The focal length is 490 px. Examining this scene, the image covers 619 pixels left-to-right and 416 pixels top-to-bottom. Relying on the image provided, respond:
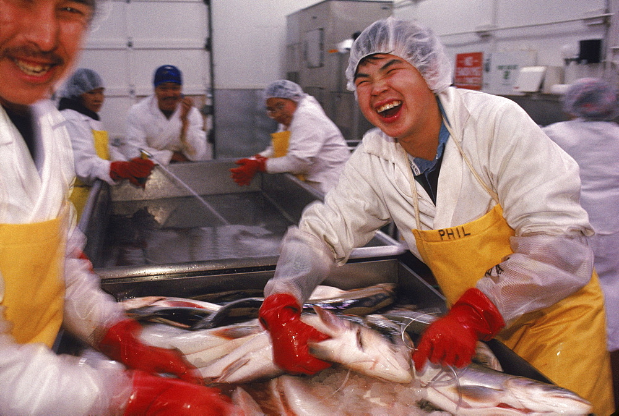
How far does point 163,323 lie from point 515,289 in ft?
3.94

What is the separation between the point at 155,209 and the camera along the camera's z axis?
3.83 m

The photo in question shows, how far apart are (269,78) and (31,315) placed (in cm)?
765

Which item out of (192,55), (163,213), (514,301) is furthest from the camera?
(192,55)

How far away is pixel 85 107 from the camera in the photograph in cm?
419

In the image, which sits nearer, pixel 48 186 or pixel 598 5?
pixel 48 186

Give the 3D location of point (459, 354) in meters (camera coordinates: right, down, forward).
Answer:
(0.41, 0.40, 1.35)

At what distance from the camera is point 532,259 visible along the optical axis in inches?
58.1

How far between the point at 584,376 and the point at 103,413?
1.41m

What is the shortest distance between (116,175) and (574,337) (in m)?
3.35

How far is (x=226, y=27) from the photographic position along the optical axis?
26.3 feet

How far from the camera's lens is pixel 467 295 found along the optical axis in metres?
1.48

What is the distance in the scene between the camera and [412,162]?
72.9 inches

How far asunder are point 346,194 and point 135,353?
0.97 m

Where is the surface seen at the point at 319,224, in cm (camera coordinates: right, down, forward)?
(4, 6, 193)

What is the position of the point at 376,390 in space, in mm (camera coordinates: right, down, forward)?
(200, 545, 1475)

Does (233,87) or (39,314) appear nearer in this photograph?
(39,314)

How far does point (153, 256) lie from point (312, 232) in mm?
1298

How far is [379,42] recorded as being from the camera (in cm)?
173

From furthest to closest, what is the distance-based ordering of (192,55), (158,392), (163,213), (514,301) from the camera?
(192,55), (163,213), (514,301), (158,392)

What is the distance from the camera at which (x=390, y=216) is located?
2010mm

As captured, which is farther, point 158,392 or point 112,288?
point 112,288

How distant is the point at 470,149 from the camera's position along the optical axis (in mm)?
1682
